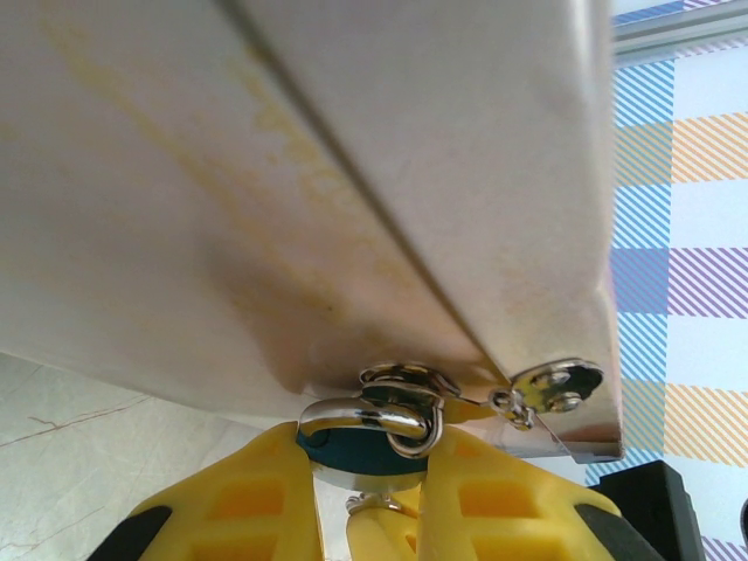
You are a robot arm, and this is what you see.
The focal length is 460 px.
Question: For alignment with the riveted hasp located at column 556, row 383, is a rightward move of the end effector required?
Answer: Yes

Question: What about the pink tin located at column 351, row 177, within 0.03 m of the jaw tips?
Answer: No

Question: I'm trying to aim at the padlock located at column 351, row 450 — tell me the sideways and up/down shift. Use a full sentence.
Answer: Aiming the tool tip at the padlock located at column 351, row 450 without moving forward requires 0.004 m to the left and 0.011 m up.

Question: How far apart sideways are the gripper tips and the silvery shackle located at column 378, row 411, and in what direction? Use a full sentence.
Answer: To line the gripper up with the silvery shackle located at column 378, row 411, it needs to move 0.001 m to the right.

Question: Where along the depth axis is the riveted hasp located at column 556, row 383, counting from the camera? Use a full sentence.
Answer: The distance from the camera to the riveted hasp located at column 556, row 383 is 0.082 m.

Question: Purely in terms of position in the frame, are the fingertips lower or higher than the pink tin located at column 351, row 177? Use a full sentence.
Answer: The fingertips are lower in the frame.

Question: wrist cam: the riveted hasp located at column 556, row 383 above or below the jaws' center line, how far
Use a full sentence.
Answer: Looking through the wrist camera, the vertical separation between the gripper's forward line and the riveted hasp located at column 556, row 383 is 0.020 m up.

